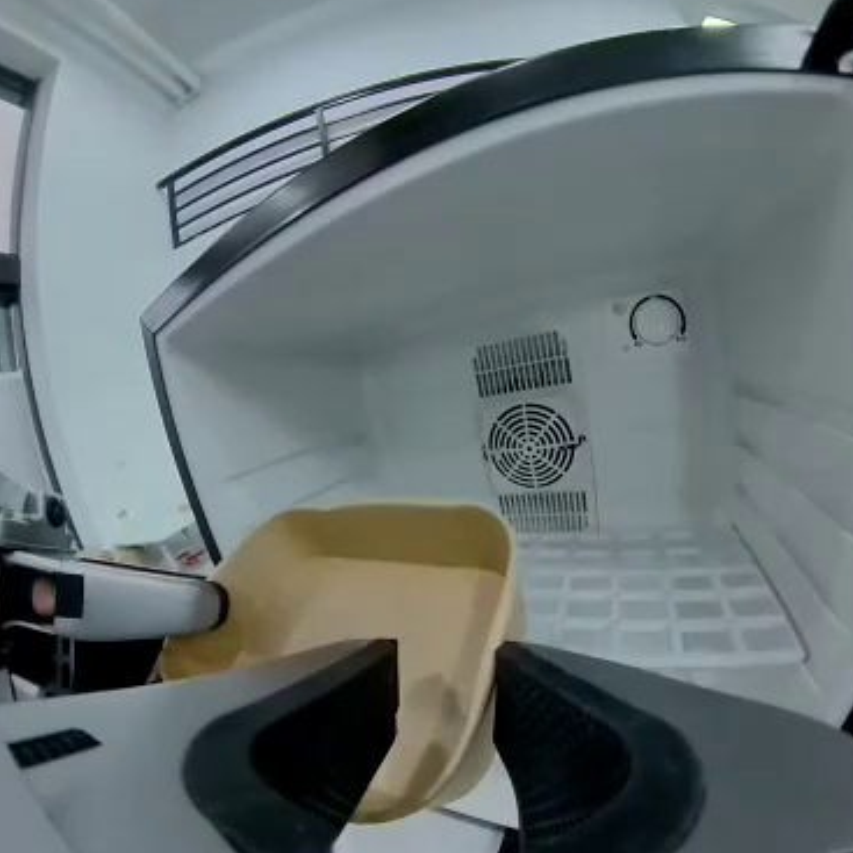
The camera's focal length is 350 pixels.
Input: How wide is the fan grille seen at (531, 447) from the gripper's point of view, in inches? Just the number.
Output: 3.2
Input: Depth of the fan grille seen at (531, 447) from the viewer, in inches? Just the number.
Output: 12.4
